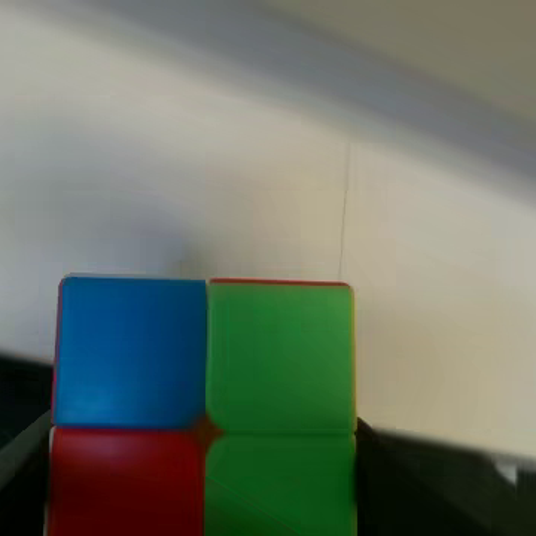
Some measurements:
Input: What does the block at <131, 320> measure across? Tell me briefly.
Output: From the image, the width of the block at <131, 320> is estimated at 0.024 m.
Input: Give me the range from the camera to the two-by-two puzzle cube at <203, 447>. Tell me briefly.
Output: The z-distance from the camera to the two-by-two puzzle cube at <203, 447> is 0.075 m.
